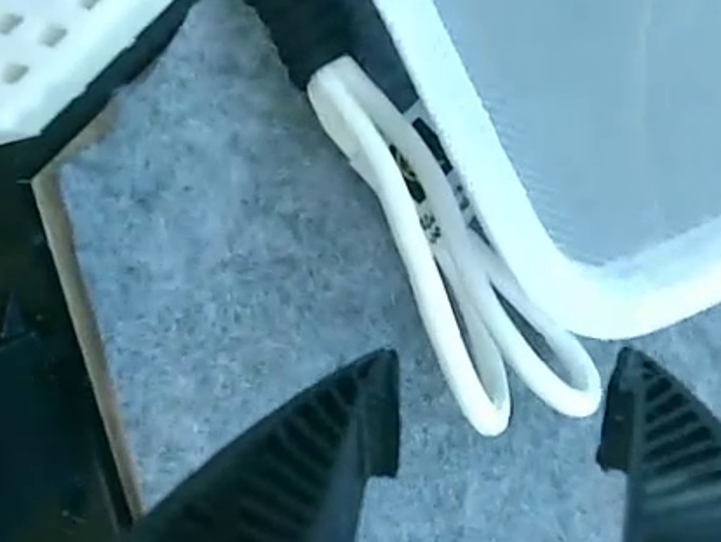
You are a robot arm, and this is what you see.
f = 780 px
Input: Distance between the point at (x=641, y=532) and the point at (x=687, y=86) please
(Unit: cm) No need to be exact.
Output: ~12 cm
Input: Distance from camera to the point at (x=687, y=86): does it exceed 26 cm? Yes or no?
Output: no
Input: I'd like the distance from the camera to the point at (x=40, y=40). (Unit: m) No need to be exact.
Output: Its depth is about 0.16 m.
